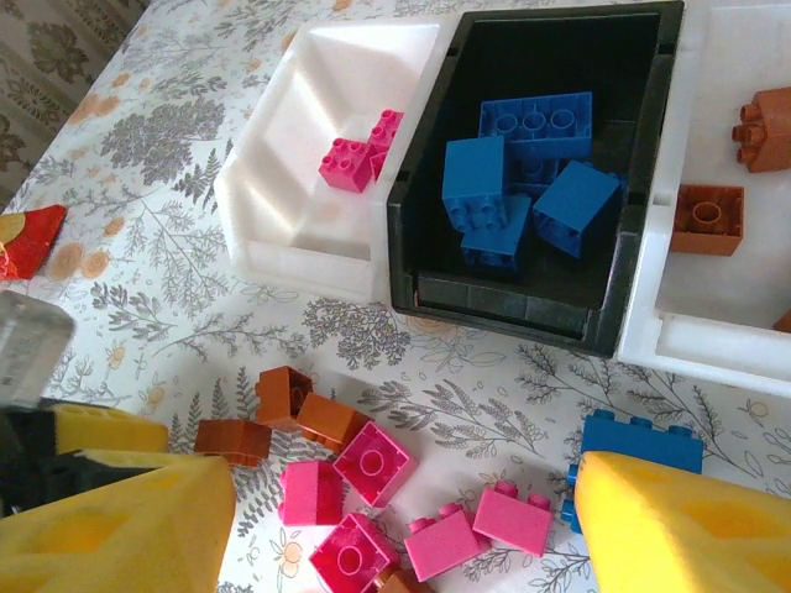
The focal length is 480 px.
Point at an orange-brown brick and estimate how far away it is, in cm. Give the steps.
Location: (281, 388)
Endpoints: (270, 426), (290, 369)
Apparent size = sqrt((290 - 270)^2 + (426 - 369)^2) = 60 px
True size: about 3.4 cm
Distance from the camera = focal length * true size / apparent size = 480 * 3.4 / 60 = 27.2 cm
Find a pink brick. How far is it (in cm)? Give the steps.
Location: (375, 463)
Endpoints: (350, 444), (400, 488)
Apparent size = sqrt((400 - 350)^2 + (488 - 444)^2) = 67 px
True size: about 3.5 cm
Distance from the camera = focal length * true size / apparent size = 480 * 3.5 / 67 = 25.1 cm
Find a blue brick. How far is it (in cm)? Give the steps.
Location: (550, 126)
Endpoints: (478, 129), (590, 124)
Apparent size = sqrt((590 - 478)^2 + (129 - 124)^2) = 112 px
True size: about 6.4 cm
Distance from the camera = focal length * true size / apparent size = 480 * 6.4 / 112 = 27.4 cm
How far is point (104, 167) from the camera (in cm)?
48.5
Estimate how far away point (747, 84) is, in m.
0.261
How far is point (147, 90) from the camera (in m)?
0.521
